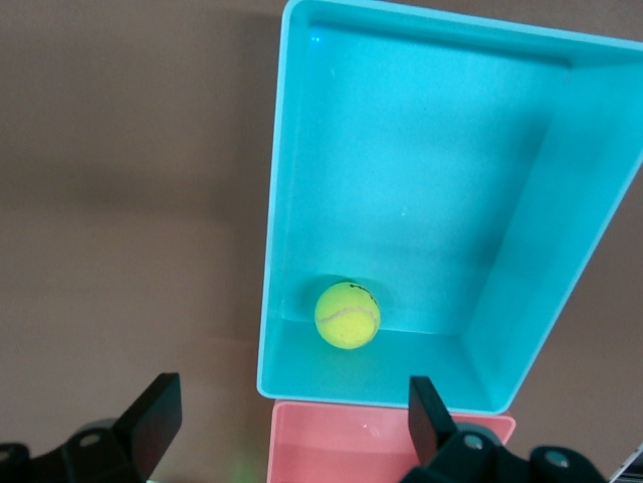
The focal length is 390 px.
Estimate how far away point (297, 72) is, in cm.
28.2
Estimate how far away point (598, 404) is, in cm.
51.0
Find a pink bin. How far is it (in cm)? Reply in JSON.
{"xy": [323, 443], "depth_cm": 54.1}
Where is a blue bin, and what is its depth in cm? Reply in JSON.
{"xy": [456, 158], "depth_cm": 34.9}
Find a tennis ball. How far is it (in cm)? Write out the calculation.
Position in the image: (347, 311)
Edges: (332, 286), (361, 345)
Apparent span = √((361 − 332)² + (345 − 286)²) = 66 px
Actual span ≈ 6.4 cm
Depth = focal length × actual span ÷ apparent span = 390 × 6.4 ÷ 66 = 37.8 cm
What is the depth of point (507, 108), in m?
0.328
